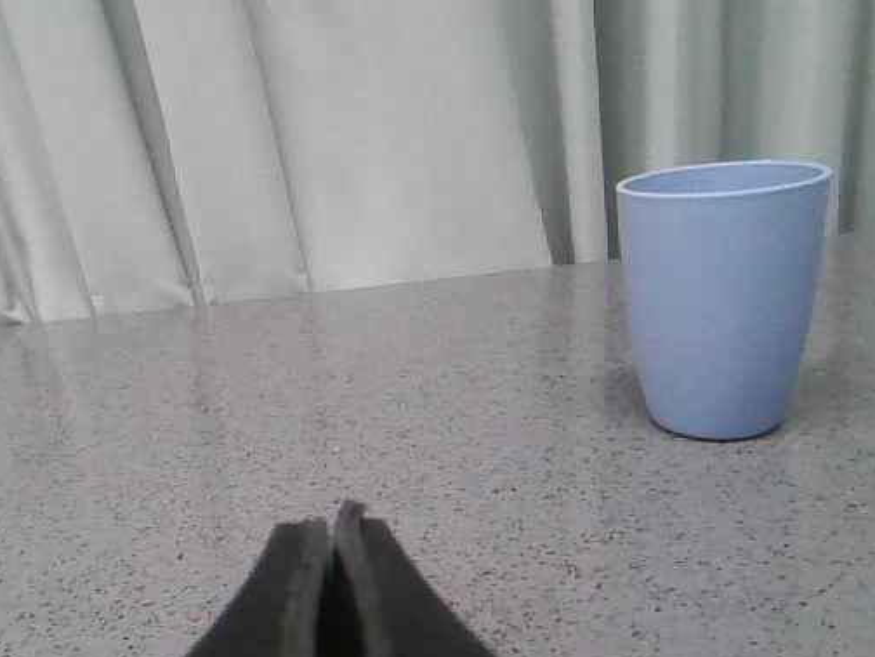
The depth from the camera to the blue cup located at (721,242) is 12.5in.
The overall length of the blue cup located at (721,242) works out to 4.7in.
